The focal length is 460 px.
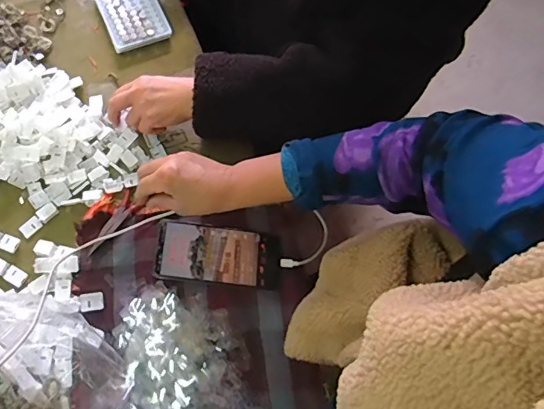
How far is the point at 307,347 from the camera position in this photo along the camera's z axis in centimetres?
53.5

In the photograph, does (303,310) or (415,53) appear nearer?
(303,310)

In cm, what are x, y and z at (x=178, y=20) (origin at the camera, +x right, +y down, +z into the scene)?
(-15.4, -30.4, 71.4)

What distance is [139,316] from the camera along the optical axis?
55.8 centimetres

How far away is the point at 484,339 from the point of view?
0.23m

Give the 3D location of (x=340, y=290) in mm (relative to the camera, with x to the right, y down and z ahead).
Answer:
(65, 85, 505)

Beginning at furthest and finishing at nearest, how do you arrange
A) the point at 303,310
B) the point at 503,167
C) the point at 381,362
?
the point at 303,310
the point at 503,167
the point at 381,362

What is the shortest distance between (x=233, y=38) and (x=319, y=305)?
64.2cm

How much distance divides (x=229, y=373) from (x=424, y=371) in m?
0.35

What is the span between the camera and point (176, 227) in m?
0.59

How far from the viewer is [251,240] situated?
0.61 metres

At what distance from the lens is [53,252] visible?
561 millimetres

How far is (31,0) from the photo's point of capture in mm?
670

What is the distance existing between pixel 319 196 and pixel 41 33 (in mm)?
515

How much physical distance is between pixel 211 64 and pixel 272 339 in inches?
13.89

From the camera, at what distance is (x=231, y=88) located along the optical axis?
1.859 feet

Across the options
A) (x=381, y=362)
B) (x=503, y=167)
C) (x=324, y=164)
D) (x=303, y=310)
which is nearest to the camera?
(x=381, y=362)

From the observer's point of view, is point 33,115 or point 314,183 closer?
point 314,183

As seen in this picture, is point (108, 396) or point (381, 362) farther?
point (108, 396)

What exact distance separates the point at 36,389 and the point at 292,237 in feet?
1.17

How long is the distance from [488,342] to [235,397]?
39.8cm

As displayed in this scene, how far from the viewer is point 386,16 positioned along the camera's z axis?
2.137ft

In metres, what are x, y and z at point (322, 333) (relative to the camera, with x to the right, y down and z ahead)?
(0.047, 0.132, 0.520)
